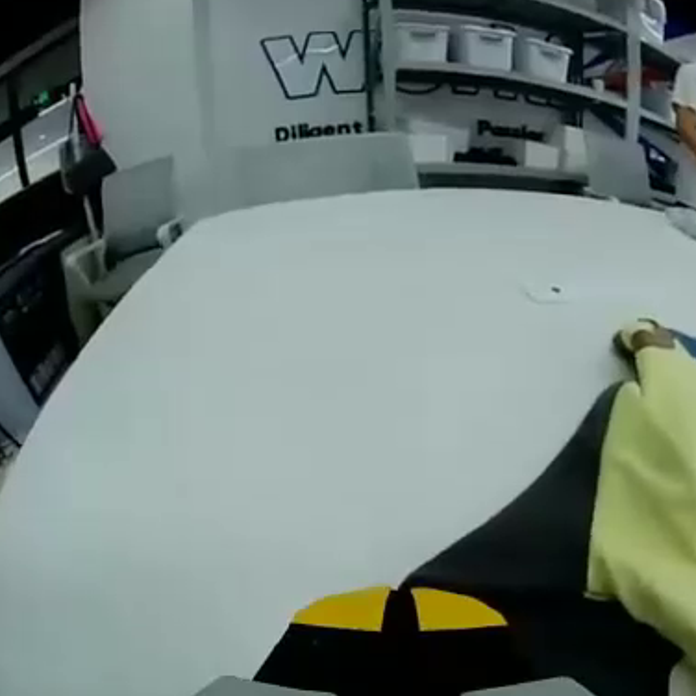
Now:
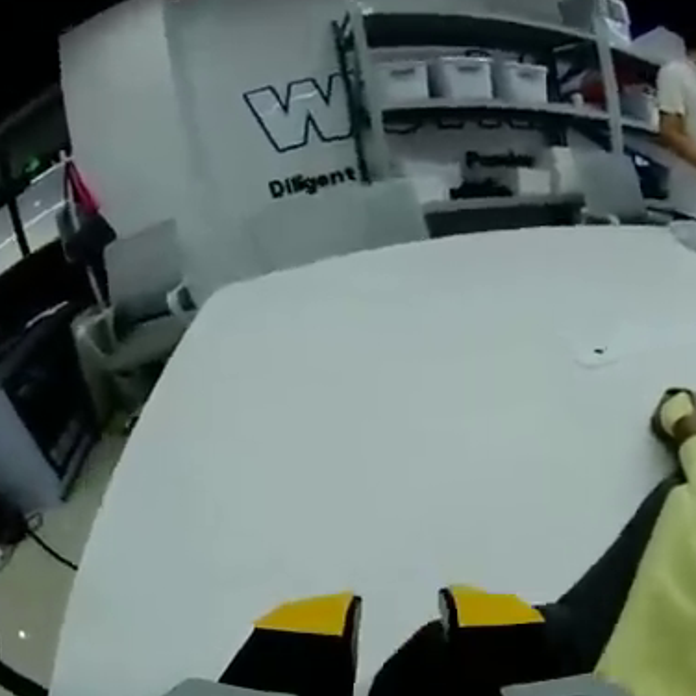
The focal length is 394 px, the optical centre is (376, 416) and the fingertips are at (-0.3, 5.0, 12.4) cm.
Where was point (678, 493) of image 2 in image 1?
[629, 387]
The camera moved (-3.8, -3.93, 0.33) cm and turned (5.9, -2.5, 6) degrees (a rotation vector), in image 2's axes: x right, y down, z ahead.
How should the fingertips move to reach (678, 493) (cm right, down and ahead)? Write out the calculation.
Match in image 1: (629, 387)
Lens distortion: too large to triangulate
Depth ≈ 16.6 cm
Right of the camera ≈ 16.5 cm
Down from the camera ≈ 4.2 cm
Offset = (right, down, depth) - fingertips = (16.5, 4.2, 16.6) - (-0.3, 5.0, 12.4) = (16.8, -0.8, 4.2) cm
Between the fingers? no
